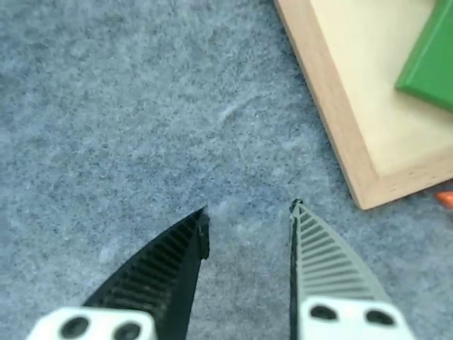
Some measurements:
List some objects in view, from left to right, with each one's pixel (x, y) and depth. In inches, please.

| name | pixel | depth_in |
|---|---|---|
| wooden tray | [388, 144] | 4.7 |
| green block | [427, 75] | 4.3 |
| orange object | [445, 197] | 4.7 |

